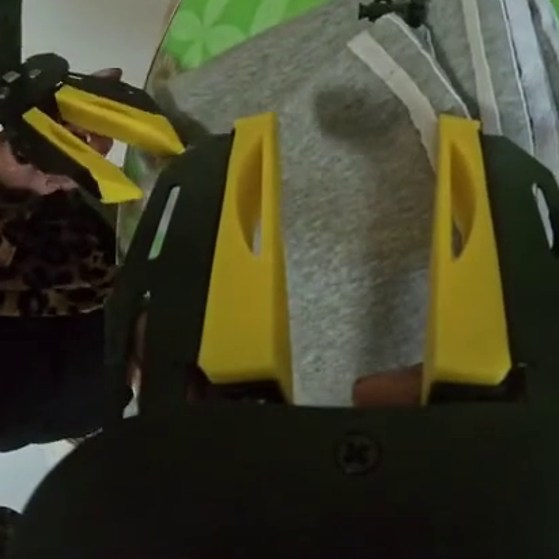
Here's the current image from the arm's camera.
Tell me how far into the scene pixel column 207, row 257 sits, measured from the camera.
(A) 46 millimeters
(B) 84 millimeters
B
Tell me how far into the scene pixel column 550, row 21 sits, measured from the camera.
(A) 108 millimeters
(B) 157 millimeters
A
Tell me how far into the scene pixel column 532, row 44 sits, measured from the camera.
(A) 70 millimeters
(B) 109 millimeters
B
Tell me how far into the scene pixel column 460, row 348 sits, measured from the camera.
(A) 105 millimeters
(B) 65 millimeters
B
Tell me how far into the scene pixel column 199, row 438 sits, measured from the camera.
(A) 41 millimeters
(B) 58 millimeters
B
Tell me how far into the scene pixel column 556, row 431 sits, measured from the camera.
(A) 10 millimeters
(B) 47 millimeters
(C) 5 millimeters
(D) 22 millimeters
B
